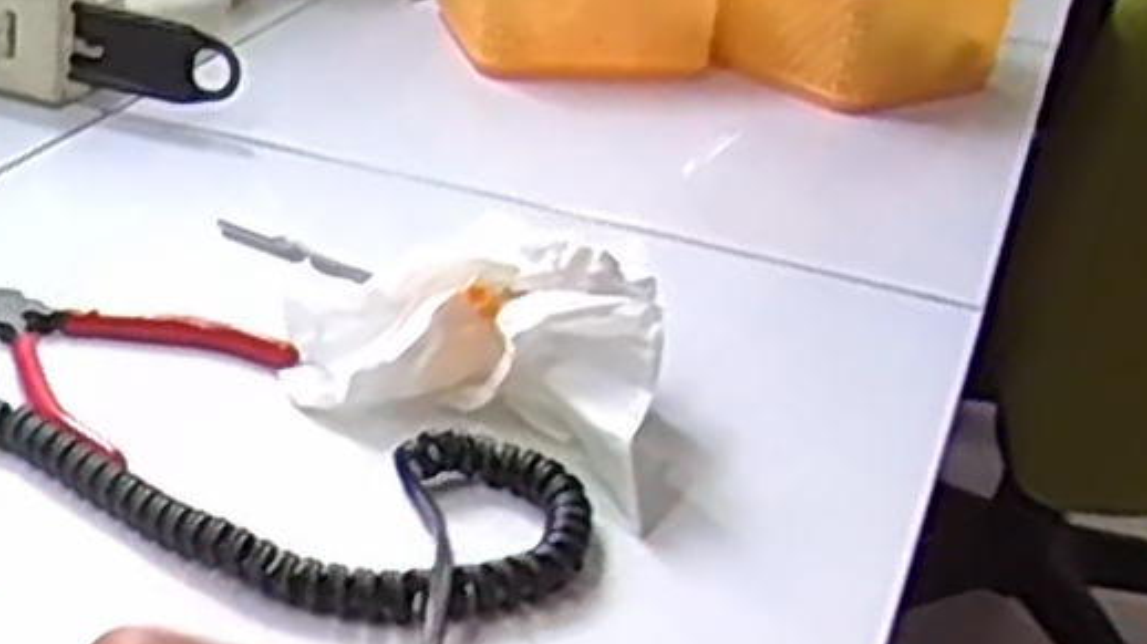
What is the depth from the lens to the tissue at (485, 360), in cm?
53.2
